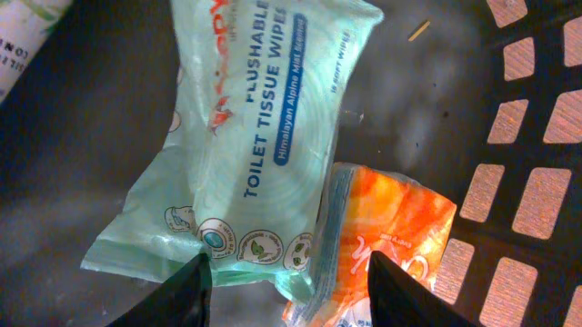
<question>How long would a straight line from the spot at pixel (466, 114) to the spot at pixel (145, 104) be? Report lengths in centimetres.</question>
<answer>Approximately 14.8 centimetres</answer>
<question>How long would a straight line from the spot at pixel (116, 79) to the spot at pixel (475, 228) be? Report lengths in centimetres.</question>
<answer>Approximately 15.8 centimetres</answer>
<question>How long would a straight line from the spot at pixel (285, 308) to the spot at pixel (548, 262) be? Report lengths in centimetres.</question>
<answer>Approximately 10.0 centimetres</answer>
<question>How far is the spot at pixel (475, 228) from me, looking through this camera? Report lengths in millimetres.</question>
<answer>Approximately 123 millimetres</answer>
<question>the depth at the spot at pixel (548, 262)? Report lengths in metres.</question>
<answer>Approximately 0.096 metres</answer>
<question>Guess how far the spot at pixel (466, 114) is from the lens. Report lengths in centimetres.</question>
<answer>Approximately 14.6 centimetres</answer>
